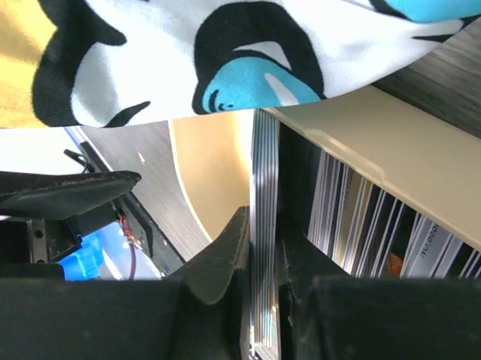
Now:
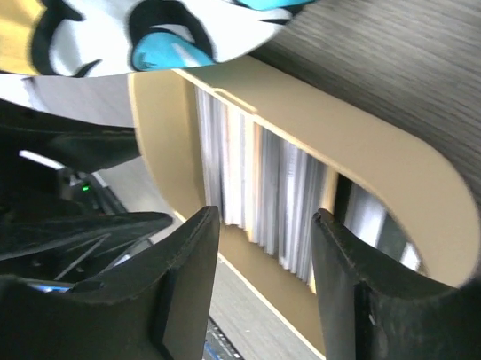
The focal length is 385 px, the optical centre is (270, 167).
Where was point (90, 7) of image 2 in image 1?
[136, 21]
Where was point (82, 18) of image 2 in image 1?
[122, 39]
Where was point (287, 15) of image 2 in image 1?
[456, 29]
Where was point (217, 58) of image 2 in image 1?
[328, 93]
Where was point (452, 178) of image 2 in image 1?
out of view
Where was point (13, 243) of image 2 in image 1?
hidden
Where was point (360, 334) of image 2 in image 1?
on the gripper
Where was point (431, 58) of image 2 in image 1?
out of view
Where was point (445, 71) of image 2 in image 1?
out of view
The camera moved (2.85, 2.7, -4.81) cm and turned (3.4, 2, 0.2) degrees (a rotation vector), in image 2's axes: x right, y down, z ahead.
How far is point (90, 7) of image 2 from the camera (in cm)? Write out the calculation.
Same point in image 1: (136, 21)
Lens distortion: small
Without the rotation = (136, 21) rotated by (-3.4, -2, -0.2) degrees = (123, 45)
Shift in y = 45 - 7 = 38 px
Pixels from centre = 45 - 167 = -122 px
Depth = (focal length * move down - pixels from centre * move ahead) / shift = (385 * 2.7 - (-122) * (-4.81)) / 38 = (1039.5 - 586.82) / 38 = 452.68 / 38 = 11.9 cm
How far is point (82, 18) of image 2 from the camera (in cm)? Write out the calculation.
Same point in image 1: (122, 39)
Lens distortion: small
Without the rotation = (122, 39) rotated by (-3.4, -2, -0.2) degrees = (109, 63)
Shift in y = 63 - 18 = 45 px
Pixels from centre = 63 - 167 = -104 px
Depth = (focal length * move down - pixels from centre * move ahead) / shift = (385 * 2.7 - (-104) * (-4.81)) / 45 = (1039.5 - 500.24) / 45 = 539.26 / 45 = 12.0 cm
